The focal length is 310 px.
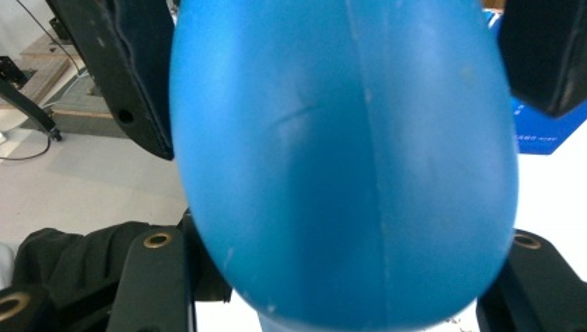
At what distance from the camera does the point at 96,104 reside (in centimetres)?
144.7

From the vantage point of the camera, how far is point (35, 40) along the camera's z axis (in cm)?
189.6

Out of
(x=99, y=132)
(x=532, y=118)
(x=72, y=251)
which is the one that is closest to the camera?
(x=532, y=118)

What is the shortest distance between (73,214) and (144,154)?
1.114 ft

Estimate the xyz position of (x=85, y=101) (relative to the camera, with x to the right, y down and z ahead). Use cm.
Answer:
(-100.9, -31.0, 146.5)

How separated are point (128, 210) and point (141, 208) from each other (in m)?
0.047

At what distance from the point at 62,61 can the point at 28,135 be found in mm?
568

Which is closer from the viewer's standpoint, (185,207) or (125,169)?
(185,207)

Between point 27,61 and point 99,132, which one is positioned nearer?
point 99,132

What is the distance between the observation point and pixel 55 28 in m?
1.815

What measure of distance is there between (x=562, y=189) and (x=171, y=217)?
1065 mm

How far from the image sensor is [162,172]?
1.222 meters

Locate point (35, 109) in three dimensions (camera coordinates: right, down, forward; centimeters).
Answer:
(-105.5, -23.3, 123.5)

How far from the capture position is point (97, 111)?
4.643 feet

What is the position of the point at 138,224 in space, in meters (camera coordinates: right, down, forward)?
(-0.203, 0.077, 0.398)

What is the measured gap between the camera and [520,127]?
33.0cm

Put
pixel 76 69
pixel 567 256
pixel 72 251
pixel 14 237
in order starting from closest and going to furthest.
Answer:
1. pixel 567 256
2. pixel 72 251
3. pixel 14 237
4. pixel 76 69

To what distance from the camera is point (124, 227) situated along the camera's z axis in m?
0.383

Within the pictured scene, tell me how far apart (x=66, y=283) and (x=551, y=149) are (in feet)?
1.877

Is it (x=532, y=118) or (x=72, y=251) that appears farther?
(x=72, y=251)

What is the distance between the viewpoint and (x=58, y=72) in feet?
5.390

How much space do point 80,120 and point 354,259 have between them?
1716mm

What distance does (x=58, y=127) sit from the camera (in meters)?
1.392
